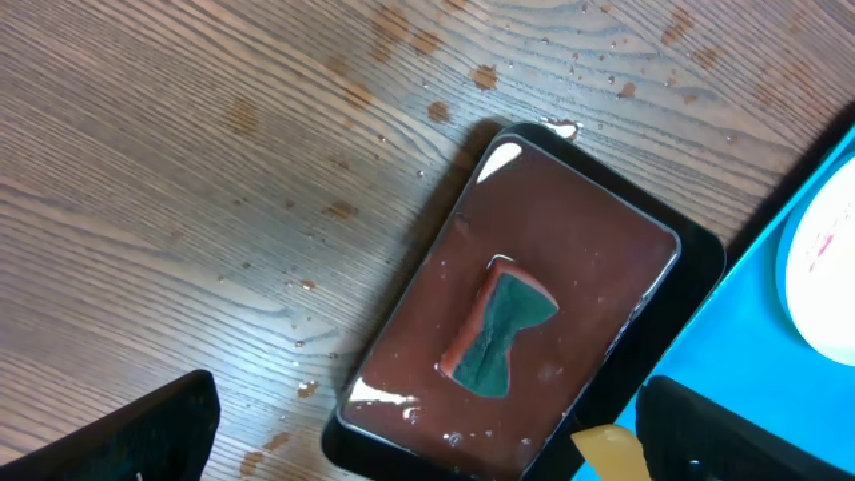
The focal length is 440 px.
> From the viewpoint of someone looking back toward the camera, is the turquoise tray at (740,358) on their right or left? Return JSON.
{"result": "left"}
> Pulling the turquoise tray at (740,358) to centre it in the picture: is the leading edge its right or left side? Return JSON.
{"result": "left"}
